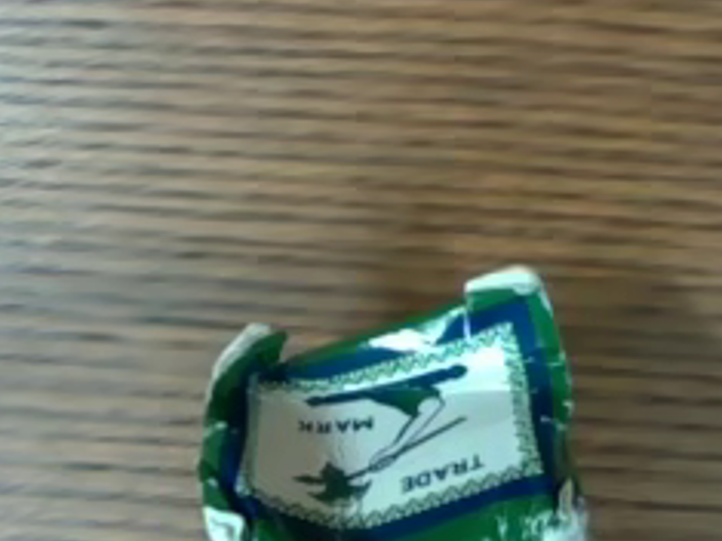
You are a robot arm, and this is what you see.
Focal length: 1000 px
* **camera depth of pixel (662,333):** 9.8 cm
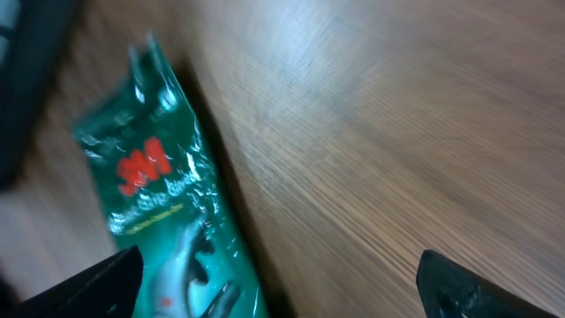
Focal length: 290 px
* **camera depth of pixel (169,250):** 20.9 cm
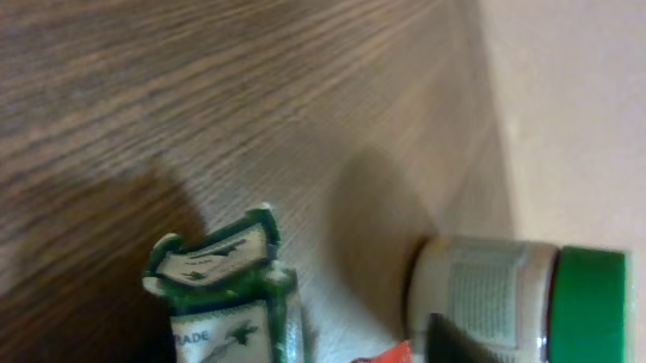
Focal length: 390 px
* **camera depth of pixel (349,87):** 15.5 cm
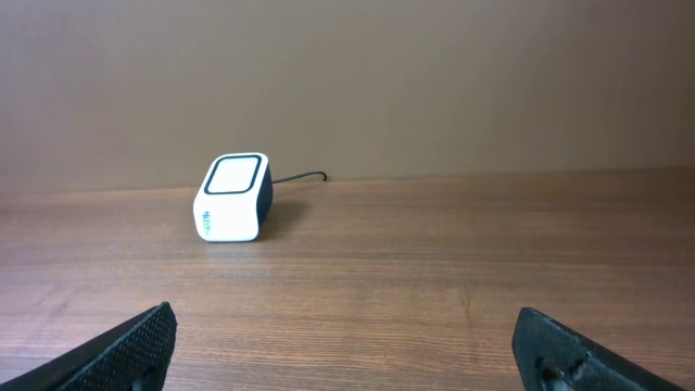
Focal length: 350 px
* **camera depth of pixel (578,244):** 41.3 cm
